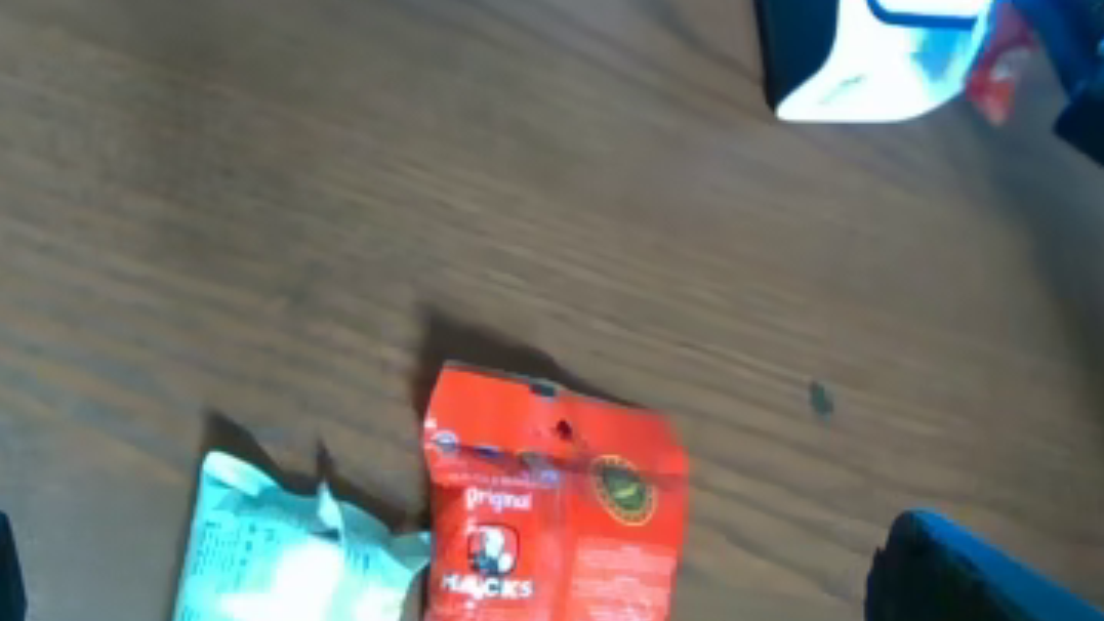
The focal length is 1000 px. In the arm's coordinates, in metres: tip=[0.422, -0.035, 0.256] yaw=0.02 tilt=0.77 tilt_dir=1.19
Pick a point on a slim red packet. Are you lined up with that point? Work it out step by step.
Slim red packet: pixel (558, 468)
Where the gripper would land if it went straight down: (157, 488)
Offset right in the picture ≈ 0.133 m
Offset up in the picture ≈ 0.007 m
Picture right, in the arm's axes = (cos(yaw), sin(yaw)) = (cos(0.02), sin(0.02)) = (1.000, 0.020)
Picture up, in the arm's axes = (-sin(yaw), cos(yaw)) = (-0.020, 1.000)
Move = offset right × picture right + offset up × picture up = 0.133 × (1.000, 0.020) + 0.007 × (-0.020, 1.000) = (0.133, 0.010) m
Target = tip + move = (0.422, -0.035) + (0.133, 0.010) = (0.555, -0.025) m
Distance to move = √(0.133² + 0.010²) = 0.133 m
Lined up (within 0.02 m)? 0.133 ≥ 0.02, so no
